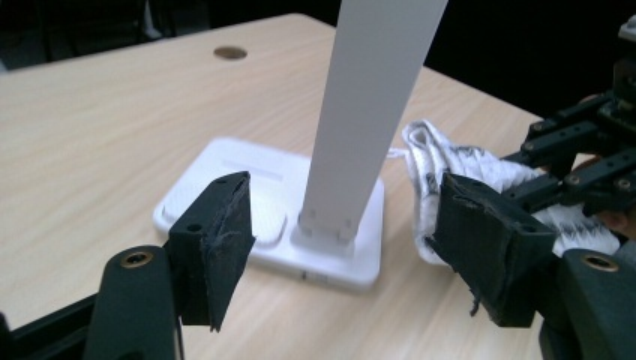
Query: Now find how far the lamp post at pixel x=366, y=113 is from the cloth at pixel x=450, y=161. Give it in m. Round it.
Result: 0.06 m
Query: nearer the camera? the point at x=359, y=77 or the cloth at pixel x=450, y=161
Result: the point at x=359, y=77
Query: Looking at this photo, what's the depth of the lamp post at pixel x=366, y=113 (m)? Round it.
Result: 0.16 m
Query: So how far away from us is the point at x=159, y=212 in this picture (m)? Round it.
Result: 0.24 m
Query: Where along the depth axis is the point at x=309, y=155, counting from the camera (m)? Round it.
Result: 0.34 m
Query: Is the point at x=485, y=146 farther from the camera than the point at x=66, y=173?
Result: yes
